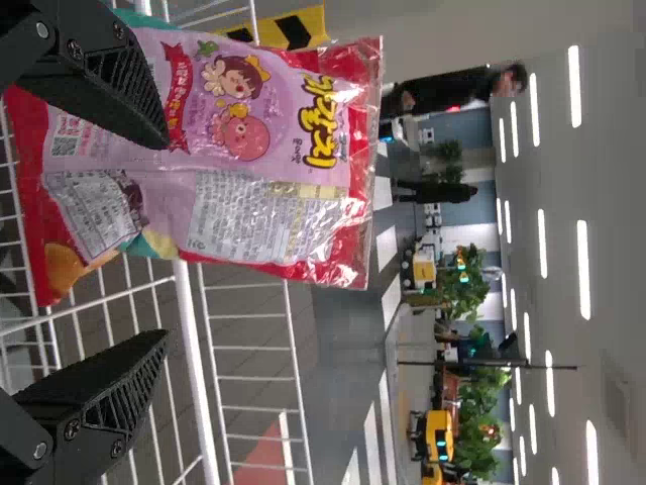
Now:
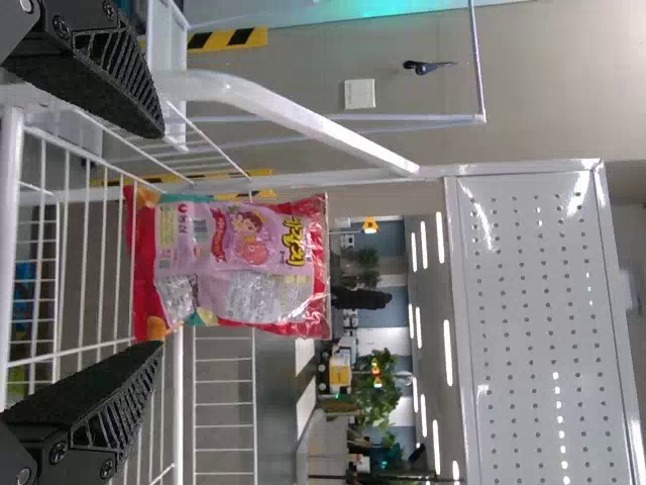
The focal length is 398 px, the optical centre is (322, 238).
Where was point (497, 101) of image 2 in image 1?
out of view
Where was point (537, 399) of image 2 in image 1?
out of view
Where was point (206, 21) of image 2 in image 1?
out of view
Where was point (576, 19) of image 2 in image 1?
out of view
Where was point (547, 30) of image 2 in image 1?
out of view
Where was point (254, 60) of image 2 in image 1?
out of view
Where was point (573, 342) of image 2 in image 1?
out of view
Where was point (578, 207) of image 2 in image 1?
out of view
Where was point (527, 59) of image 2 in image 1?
out of view
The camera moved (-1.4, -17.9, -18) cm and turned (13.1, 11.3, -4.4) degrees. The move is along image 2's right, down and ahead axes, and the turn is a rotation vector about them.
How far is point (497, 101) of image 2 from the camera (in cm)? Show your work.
Same point in image 1: out of view, so can't triangulate
Estimated depth ≈ 149.5 cm
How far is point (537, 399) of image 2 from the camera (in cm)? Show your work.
Same point in image 1: out of view, so can't triangulate
Estimated depth ≈ 44.8 cm
